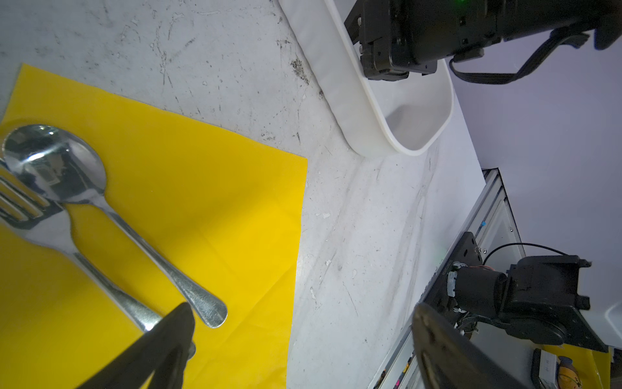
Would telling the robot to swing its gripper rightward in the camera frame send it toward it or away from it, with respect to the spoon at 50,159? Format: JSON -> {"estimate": "away from it"}
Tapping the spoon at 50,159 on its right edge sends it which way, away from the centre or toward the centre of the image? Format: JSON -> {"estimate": "away from the centre"}
